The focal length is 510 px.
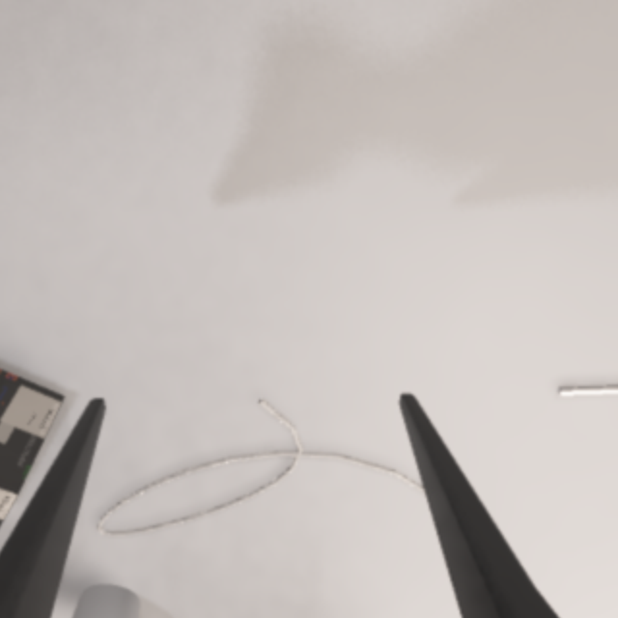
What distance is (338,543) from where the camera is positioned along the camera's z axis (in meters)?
0.36

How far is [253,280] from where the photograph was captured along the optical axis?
241mm

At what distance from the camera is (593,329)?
0.888ft

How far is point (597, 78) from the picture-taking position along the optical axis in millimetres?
206

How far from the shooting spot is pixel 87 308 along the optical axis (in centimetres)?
24.3

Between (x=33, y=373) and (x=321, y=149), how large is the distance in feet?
0.62

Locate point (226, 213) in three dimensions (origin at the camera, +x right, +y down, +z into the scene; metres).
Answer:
(-0.037, -0.042, 0.222)

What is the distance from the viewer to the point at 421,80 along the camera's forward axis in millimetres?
201

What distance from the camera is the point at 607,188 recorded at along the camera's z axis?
23.0cm

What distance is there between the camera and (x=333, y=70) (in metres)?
0.20

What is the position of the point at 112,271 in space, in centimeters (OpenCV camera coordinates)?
(-9.3, -1.8, 23.3)

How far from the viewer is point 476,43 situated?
0.20 metres

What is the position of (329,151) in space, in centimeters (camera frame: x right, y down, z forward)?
(0.7, -6.4, 21.2)
